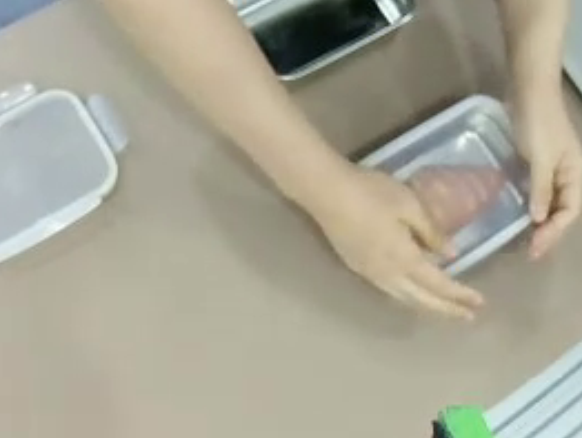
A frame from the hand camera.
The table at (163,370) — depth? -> 73.4cm
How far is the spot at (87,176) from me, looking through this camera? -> 77.4cm
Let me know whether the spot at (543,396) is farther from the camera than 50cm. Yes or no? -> Yes
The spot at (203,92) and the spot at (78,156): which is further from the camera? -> The spot at (78,156)
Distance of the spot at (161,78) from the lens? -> 81.8cm
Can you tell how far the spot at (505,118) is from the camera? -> 79.7cm
